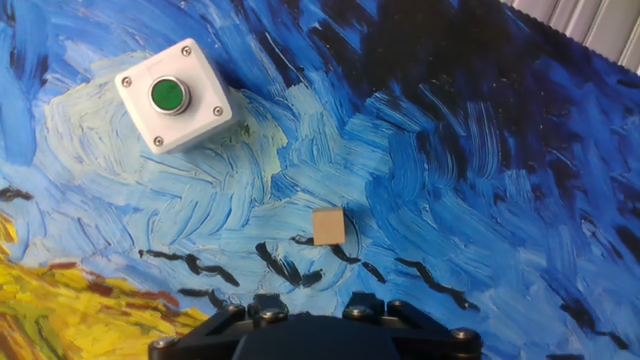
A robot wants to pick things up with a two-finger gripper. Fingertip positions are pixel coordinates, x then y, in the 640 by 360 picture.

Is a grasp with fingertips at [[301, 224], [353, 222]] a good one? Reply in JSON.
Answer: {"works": true}

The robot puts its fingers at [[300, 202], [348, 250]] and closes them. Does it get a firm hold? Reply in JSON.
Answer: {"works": true}

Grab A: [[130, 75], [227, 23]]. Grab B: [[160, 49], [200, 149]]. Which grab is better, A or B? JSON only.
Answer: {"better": "B", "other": "finger_hits_object"}

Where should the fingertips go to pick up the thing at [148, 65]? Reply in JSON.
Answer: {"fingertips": [[132, 125], [230, 74]]}

